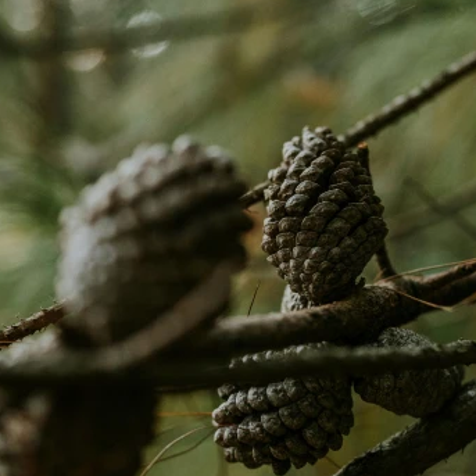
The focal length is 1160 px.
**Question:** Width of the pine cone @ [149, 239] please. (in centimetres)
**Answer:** It's about 5.3 cm across.

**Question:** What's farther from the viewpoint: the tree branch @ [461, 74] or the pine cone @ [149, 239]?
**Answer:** That would be the tree branch.

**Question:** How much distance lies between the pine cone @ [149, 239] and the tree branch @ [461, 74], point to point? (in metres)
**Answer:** I'd say 0.292 m.

